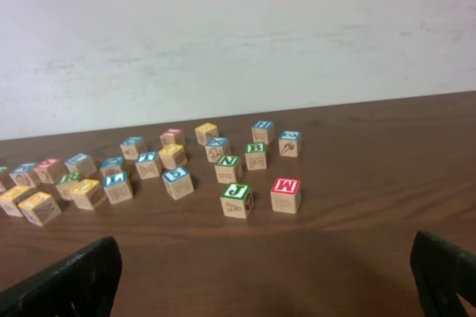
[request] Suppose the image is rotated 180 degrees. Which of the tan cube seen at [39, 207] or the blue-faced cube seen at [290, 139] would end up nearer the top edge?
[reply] the tan cube
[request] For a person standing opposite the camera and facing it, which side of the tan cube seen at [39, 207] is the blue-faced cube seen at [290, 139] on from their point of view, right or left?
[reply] left
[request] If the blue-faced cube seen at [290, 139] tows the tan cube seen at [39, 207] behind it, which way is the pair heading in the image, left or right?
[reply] right
